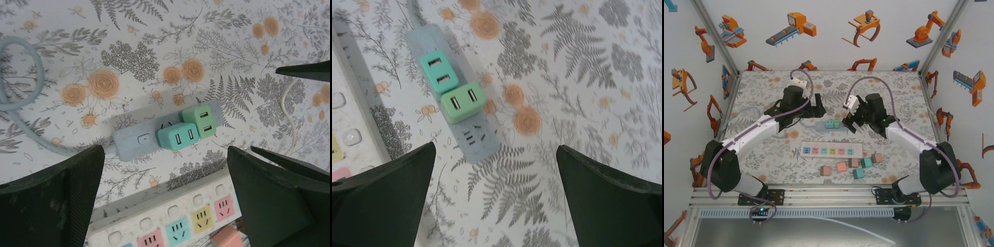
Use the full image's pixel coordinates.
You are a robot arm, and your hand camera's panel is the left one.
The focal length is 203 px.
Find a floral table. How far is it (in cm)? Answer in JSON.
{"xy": [247, 61], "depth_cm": 38.3}
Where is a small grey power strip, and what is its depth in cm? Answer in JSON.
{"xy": [135, 142], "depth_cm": 26.8}
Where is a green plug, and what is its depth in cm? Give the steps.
Pixel: (202, 120)
Opposite edges: (194, 107), (202, 138)
Apparent size = √((202 − 194)² + (138 − 107)²) = 32 px
Actual size ≈ 4.0 cm
Distance from the camera = focal length × actual size ÷ apparent size = 203 × 4.0 ÷ 32 = 25.4 cm
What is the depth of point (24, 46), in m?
0.222
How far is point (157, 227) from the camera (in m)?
0.275
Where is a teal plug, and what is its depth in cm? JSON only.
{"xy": [177, 138], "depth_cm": 24.4}
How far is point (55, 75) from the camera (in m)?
0.259
